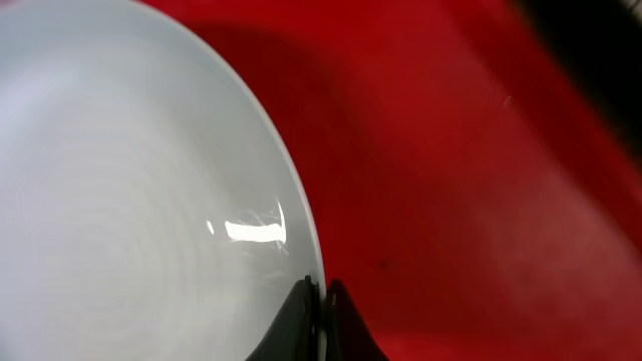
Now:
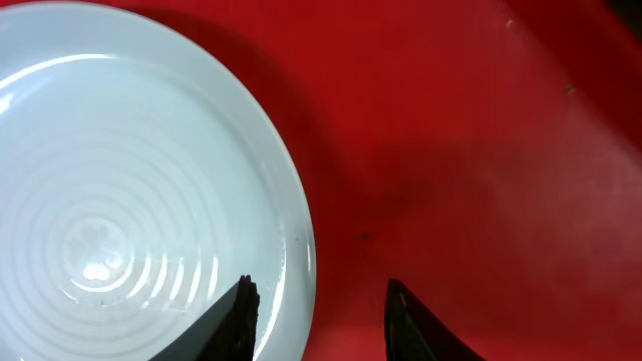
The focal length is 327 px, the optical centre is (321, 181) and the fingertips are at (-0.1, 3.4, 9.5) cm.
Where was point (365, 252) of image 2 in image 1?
[382, 277]
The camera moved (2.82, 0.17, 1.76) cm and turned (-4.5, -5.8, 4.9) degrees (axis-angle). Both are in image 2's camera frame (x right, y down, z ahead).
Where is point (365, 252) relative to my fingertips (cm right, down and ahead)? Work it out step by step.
Same point in image 1: (382, 277)
Lens distortion: small
Without the rotation = (382, 277) rotated by (4.5, 5.8, -4.9) degrees = (423, 245)
Parallax in x = 423 - 365 = 58 px
Pixels from centre = 423 - 321 = 102 px
Depth = (focal length * move right - pixels from centre * move ahead) / parallax = (327 * 2.82 - 102 * 1.76) / 58 = (922.14 - 179.52) / 58 = 742.62 / 58 = 12.8 cm
Right of the camera = (x - centre x) * depth / focal length = (365 - 321) * 12.8 / 327 = 1.7 cm
Down from the camera = (y - centre y) * depth / focal length = (252 - 181) * 12.8 / 327 = 2.8 cm
Offset = (right, down, depth) - fingertips = (1.7, 2.8, 12.8) - (-0.1, 3.4, 9.5) = (1.8, -0.6, 3.3) cm
Between the fingers? no
